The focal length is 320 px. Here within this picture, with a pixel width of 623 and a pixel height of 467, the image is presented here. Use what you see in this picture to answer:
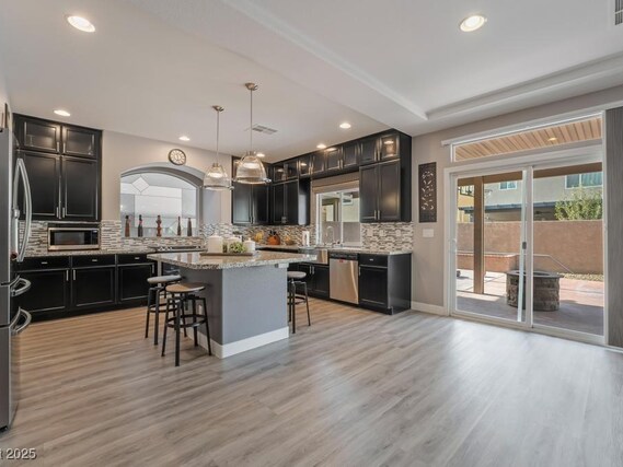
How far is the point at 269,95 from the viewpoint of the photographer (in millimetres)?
3683

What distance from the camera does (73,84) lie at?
11.6 feet

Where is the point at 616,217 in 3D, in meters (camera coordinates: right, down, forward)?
(3.10, -0.17, 3.09)

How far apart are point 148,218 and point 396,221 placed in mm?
4501

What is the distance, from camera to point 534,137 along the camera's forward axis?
3711mm

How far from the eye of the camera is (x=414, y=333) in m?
3.72

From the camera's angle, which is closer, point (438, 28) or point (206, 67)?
point (438, 28)

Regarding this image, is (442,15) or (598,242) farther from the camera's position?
(598,242)

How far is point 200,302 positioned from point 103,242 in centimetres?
264

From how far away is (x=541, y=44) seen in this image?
2608mm

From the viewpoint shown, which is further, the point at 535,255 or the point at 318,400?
the point at 535,255

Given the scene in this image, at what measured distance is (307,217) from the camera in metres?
6.68

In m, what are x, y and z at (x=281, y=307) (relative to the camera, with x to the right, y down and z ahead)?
(-0.32, 0.83, 3.56)

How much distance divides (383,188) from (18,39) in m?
4.31

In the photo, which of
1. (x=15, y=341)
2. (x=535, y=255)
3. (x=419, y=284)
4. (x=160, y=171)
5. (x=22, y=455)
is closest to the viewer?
(x=22, y=455)

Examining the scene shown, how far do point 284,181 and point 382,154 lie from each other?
2517 millimetres

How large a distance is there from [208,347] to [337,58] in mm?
2993

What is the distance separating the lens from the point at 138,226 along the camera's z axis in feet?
19.0

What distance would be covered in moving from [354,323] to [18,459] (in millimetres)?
3213

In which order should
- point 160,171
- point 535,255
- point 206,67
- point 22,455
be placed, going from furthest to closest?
point 160,171 → point 535,255 → point 206,67 → point 22,455

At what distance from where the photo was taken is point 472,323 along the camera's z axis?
4.10m

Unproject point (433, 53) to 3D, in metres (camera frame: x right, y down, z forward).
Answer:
(1.08, -1.61, 2.78)

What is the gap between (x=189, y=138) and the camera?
5468mm
